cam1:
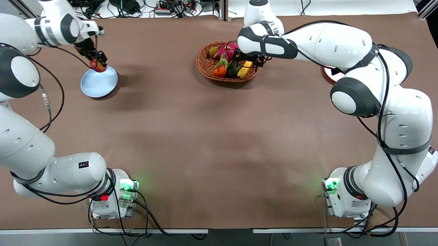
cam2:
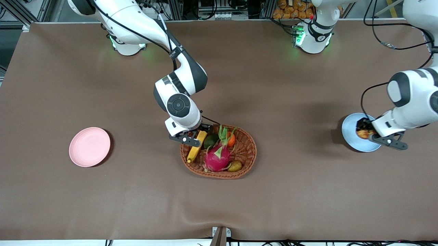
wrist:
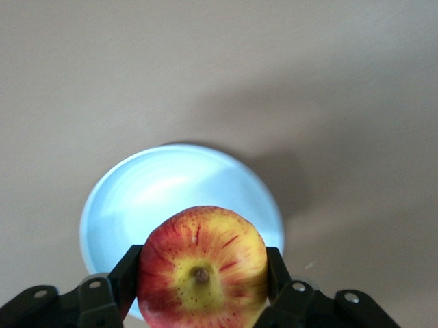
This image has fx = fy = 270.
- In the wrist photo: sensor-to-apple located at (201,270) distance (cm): 13
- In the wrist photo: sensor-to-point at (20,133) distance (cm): 27
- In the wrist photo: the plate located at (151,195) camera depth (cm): 28
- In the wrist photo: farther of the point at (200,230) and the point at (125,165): point at (125,165)
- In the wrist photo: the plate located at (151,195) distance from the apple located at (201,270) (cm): 17
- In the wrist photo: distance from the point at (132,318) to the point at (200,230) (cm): 26
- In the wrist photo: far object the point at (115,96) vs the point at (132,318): point at (132,318)
